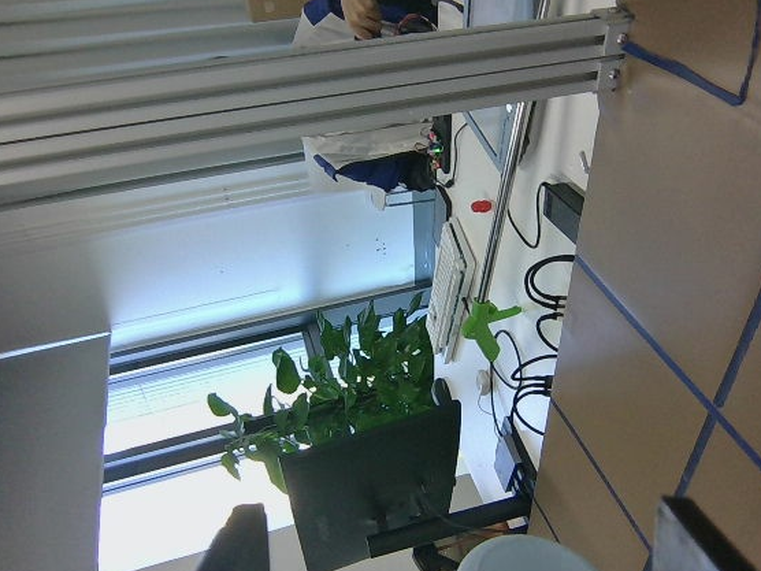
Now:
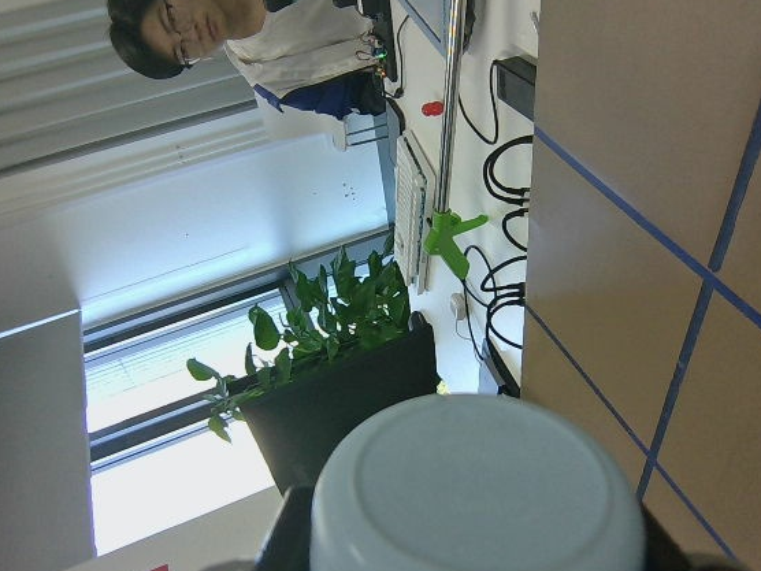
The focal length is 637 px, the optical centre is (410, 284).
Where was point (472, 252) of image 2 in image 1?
[503, 336]
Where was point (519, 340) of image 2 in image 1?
[541, 427]
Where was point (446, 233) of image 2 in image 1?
[483, 321]
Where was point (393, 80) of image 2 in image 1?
[446, 171]
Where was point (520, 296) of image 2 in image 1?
[546, 387]
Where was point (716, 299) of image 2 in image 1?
[718, 430]
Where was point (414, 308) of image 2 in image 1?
[438, 375]
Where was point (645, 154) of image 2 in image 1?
[668, 300]
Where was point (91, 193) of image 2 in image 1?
[137, 224]
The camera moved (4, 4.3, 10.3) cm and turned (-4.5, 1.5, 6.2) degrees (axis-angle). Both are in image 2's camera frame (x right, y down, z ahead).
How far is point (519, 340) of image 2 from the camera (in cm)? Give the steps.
In image 1: (541, 427)
Lens distortion: small
Corrected for the turn = (541, 427) rotated by (4.5, -1.5, -6.2) degrees = (534, 361)
Parallax in y = 361 - 340 = 21 px
Pixels from centre = 361 - 284 = 77 px
Depth = (focal length * move down - pixels from centre * move ahead) / parallax = (637 * 4.3 - 77 * 10.3) / 21 = (2739.1 - 793.1) / 21 = 1946 / 21 = 92.7 cm
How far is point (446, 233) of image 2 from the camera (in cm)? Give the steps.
In image 1: (483, 321)
Lens distortion: small
Corrected for the turn = (483, 321) rotated by (4.5, -1.5, -6.2) degrees = (467, 264)
Parallax in y = 264 - 233 = 31 px
Pixels from centre = 264 - 284 = -20 px
Depth = (focal length * move down - pixels from centre * move ahead) / parallax = (637 * 4.3 - (-20) * 10.3) / 31 = (2739.1 - (-206)) / 31 = 2945.1 / 31 = 95.0 cm
